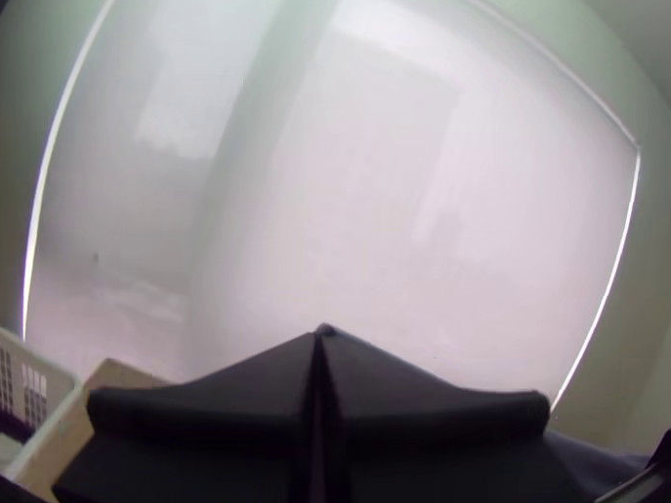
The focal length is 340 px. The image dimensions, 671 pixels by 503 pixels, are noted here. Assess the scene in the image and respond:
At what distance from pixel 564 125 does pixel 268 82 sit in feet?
2.990

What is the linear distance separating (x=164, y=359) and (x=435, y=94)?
97.7 centimetres

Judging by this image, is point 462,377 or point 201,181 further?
point 462,377

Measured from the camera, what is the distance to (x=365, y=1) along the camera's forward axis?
703 millimetres

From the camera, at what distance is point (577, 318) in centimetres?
98.2

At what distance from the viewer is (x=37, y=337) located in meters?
0.683

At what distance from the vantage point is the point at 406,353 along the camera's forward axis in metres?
0.868

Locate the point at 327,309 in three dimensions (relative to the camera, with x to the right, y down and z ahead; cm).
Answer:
(-1.8, 14.0, 81.1)

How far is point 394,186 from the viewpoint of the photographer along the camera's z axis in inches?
31.17

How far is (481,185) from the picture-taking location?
0.831m

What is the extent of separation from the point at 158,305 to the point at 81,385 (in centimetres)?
29.2

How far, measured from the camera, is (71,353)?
710mm

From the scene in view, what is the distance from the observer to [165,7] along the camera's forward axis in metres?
0.618

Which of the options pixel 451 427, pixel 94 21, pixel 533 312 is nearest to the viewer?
pixel 451 427

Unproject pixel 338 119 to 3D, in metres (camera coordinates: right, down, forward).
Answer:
(0.009, -0.307, 0.745)

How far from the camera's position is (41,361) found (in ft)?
1.534

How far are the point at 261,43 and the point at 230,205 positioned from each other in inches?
15.88

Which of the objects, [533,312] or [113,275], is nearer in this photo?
[113,275]

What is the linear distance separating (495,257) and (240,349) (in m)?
0.724

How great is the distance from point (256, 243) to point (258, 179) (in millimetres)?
148

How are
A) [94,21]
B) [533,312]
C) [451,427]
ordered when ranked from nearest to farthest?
[451,427] → [94,21] → [533,312]

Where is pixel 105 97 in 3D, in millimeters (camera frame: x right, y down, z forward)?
(-567, -390, 634)
